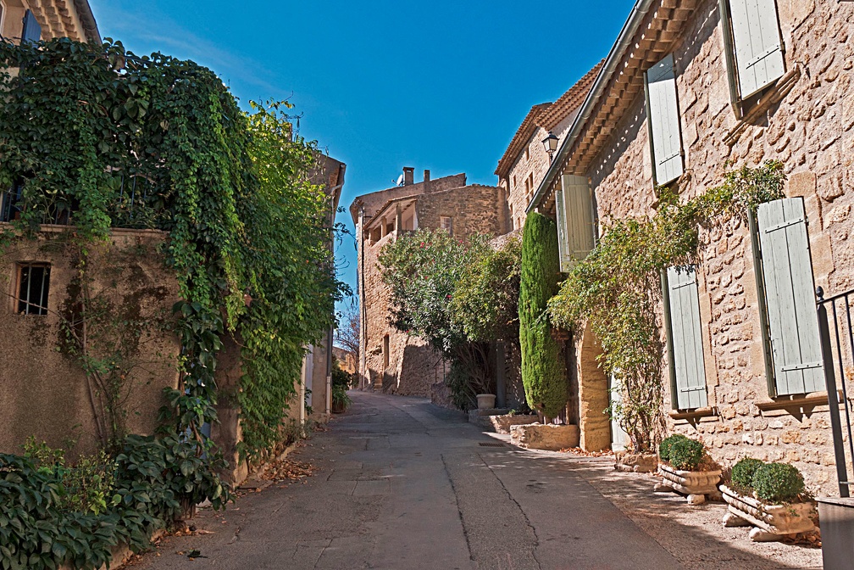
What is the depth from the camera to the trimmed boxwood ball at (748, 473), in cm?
546.1
